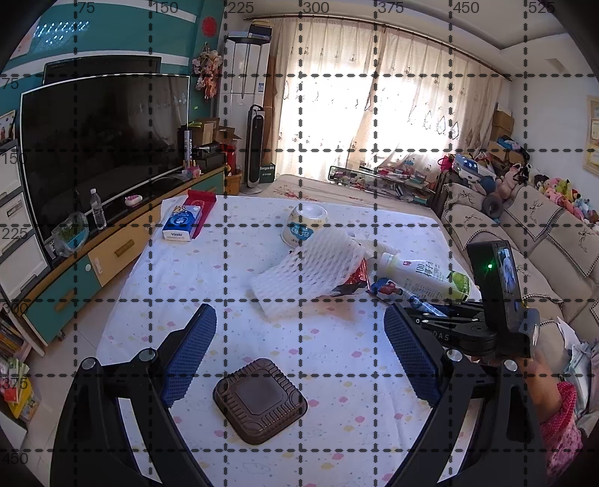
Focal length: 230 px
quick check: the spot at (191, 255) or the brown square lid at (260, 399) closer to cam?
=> The brown square lid at (260, 399)
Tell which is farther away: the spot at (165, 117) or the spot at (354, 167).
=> The spot at (354, 167)
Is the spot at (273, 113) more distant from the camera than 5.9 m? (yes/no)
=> No
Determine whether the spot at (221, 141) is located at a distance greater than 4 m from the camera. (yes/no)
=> No
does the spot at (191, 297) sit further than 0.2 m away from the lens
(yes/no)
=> Yes
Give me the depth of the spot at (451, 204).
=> Around 1.82 m
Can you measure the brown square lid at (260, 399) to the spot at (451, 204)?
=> Around 2.31 m
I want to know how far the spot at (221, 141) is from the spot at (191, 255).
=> Around 2.08 m
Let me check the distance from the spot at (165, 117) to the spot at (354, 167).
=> Around 2.19 m
